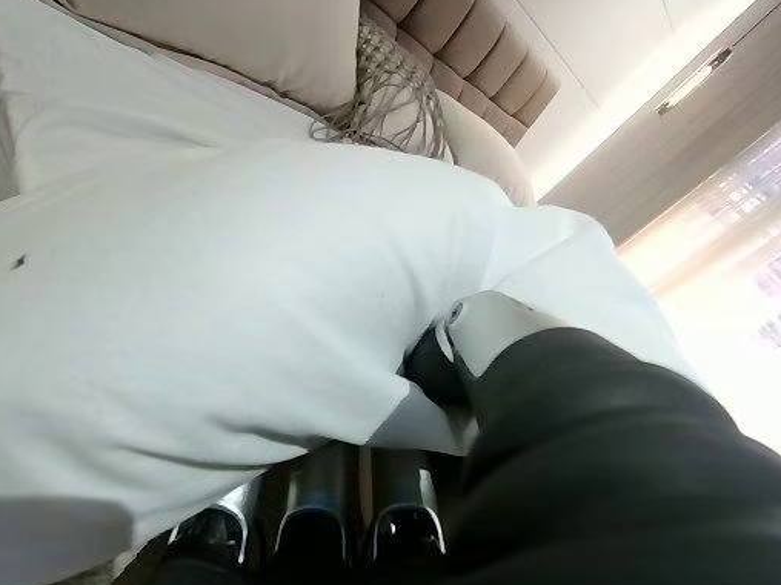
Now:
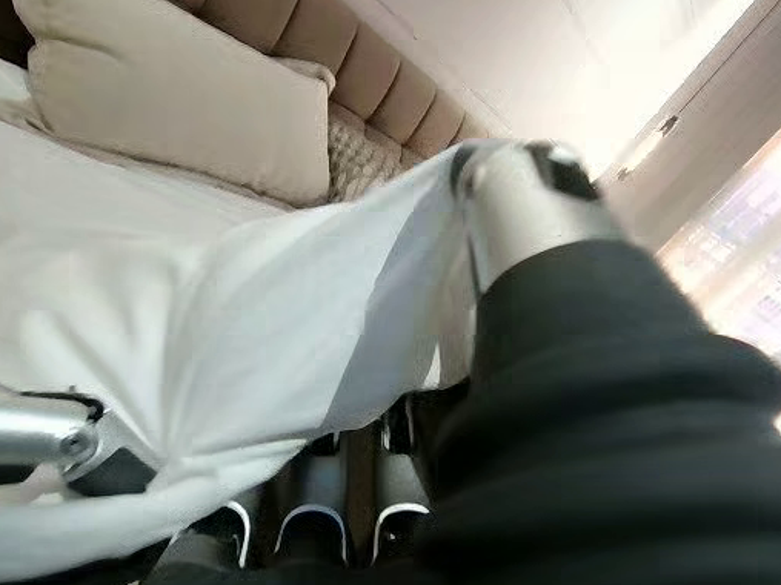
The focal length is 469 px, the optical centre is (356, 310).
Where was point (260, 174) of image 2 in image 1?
[284, 73]
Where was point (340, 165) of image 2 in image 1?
[368, 70]
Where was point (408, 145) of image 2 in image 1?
[440, 55]
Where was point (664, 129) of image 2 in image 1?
[715, 64]
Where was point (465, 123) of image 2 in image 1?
[503, 37]
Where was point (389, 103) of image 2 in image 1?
[425, 5]
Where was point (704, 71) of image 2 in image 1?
[768, 1]
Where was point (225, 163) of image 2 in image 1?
[249, 59]
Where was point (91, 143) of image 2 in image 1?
[113, 24]
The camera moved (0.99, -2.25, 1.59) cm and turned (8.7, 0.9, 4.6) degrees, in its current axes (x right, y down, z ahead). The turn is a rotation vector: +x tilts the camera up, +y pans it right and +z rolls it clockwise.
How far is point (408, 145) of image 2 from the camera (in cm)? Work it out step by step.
In image 1: (440, 55)
Lens distortion: small
Without the rotation = (440, 55) rotated by (-8.7, -0.9, -4.6) degrees = (411, 136)
Parallax in y = 136 − 145 = -9 px, too small to triangulate
Depth by eye ≈ 145.3 cm
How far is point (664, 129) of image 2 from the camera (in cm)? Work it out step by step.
In image 1: (715, 64)
Lens distortion: small
Without the rotation = (715, 64) rotated by (-8.7, -0.9, -4.6) degrees = (664, 126)
Parallax in y = 126 − 129 = -3 px, too small to triangulate
Depth by eye ≈ 215.4 cm
